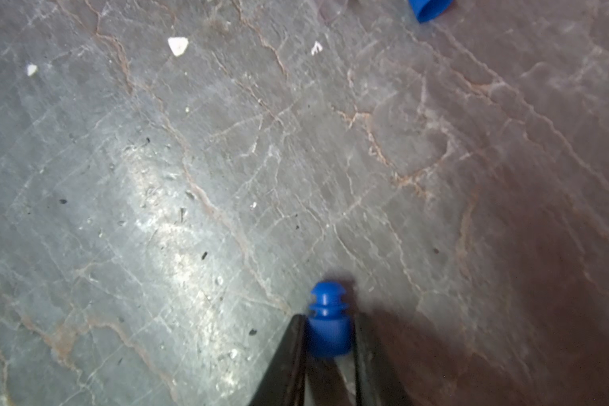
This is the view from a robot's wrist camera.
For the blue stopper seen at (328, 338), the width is 0.014 metres.
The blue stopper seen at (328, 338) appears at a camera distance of 0.087 metres.
